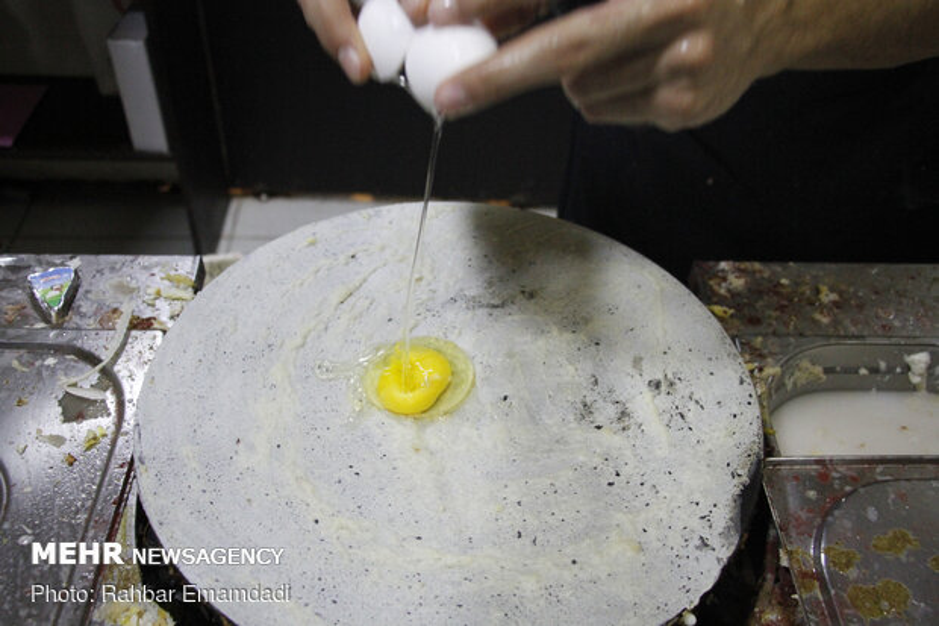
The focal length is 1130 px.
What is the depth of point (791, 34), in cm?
56.5
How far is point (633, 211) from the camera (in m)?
0.84
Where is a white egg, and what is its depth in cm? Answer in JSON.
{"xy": [442, 56], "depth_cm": 55.7}
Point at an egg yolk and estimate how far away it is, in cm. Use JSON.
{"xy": [414, 381], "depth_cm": 61.2}
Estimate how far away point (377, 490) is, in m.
0.57
